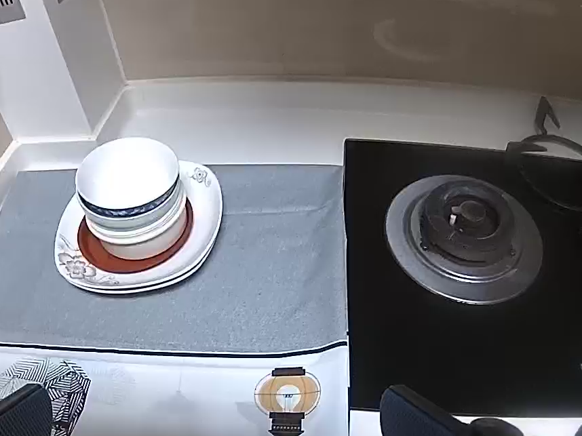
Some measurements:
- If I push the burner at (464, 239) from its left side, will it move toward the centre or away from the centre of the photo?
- away from the centre
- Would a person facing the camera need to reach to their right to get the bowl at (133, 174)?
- yes
